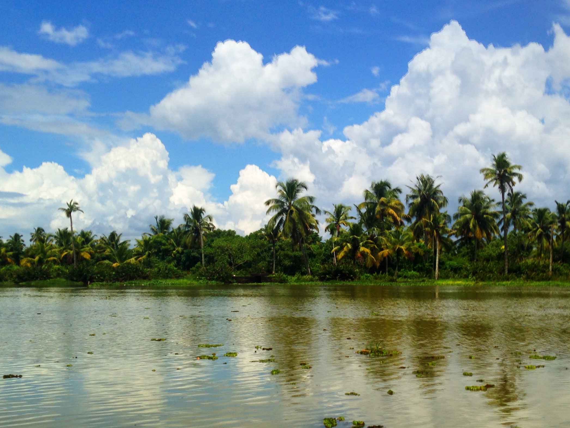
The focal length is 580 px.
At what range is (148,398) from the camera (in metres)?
10.0

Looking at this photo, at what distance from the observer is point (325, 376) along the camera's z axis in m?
11.7

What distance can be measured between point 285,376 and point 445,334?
888cm

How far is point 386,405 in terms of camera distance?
9.06m

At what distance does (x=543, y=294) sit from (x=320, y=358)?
38002 millimetres

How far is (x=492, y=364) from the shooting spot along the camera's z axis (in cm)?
1282

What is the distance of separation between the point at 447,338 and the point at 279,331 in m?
6.13

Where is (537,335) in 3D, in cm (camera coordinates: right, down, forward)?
(833, 401, 1822)

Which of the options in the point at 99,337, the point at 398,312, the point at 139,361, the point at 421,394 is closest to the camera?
the point at 421,394

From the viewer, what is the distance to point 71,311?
3142 centimetres

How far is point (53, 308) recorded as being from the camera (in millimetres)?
33972

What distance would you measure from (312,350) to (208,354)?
2.78 meters

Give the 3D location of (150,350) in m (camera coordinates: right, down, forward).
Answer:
(-3.67, 3.79, 16.07)

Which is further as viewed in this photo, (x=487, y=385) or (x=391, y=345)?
(x=391, y=345)

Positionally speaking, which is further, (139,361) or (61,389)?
(139,361)

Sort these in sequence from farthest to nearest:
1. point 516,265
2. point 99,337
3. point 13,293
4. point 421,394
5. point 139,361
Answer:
1. point 516,265
2. point 13,293
3. point 99,337
4. point 139,361
5. point 421,394

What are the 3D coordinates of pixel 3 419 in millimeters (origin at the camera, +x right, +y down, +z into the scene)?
(-4200, 3093, 8860)

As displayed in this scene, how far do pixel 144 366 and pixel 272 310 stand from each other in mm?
17676

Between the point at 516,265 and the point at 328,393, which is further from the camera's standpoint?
the point at 516,265

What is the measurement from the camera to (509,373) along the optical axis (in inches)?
454

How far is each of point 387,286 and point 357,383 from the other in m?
57.9

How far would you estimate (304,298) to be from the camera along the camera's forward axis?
139ft

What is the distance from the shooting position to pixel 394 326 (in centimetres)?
2172
